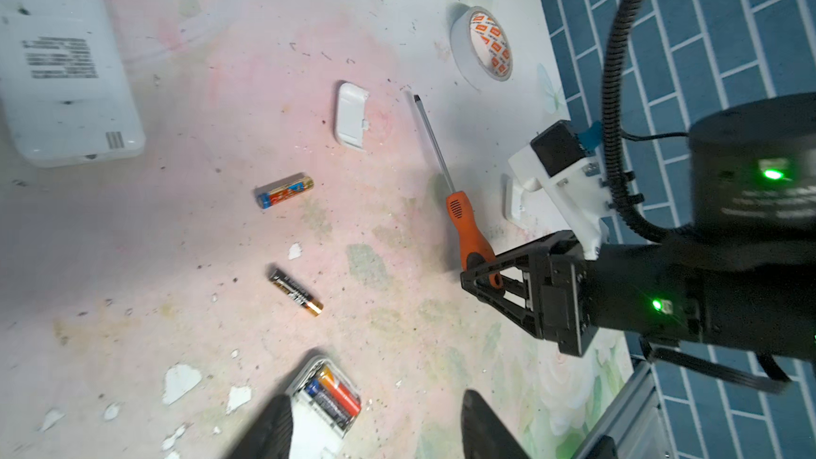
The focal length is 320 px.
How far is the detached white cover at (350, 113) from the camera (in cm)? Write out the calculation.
True size ≈ 5.6 cm
Edges: (348, 146), (353, 83)
Apparent size = √((353 − 348)² + (146 − 83)²) = 63 px
Depth = focal length × true size ÷ apparent size = 320 × 5.6 ÷ 63 = 28.4 cm
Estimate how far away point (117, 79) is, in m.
0.18
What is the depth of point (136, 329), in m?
0.18
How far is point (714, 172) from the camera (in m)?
0.14
